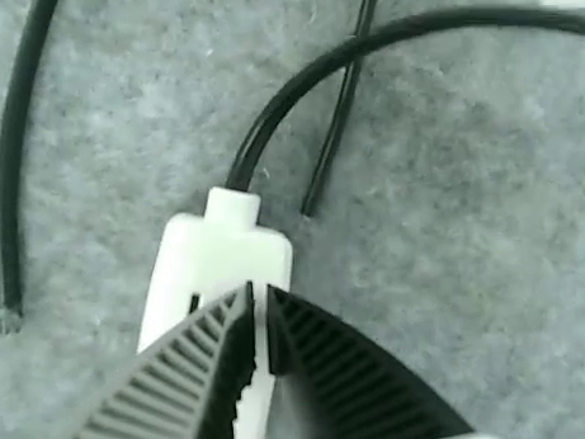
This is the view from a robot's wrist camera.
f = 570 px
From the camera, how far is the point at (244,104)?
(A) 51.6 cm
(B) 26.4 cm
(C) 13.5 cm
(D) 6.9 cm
C

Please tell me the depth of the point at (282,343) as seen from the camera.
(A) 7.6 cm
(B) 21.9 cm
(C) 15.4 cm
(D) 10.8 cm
D

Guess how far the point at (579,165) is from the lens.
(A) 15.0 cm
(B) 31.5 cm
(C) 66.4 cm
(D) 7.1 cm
A

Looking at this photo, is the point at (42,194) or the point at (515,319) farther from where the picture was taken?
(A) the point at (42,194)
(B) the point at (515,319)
B

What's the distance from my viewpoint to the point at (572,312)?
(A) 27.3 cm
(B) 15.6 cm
B

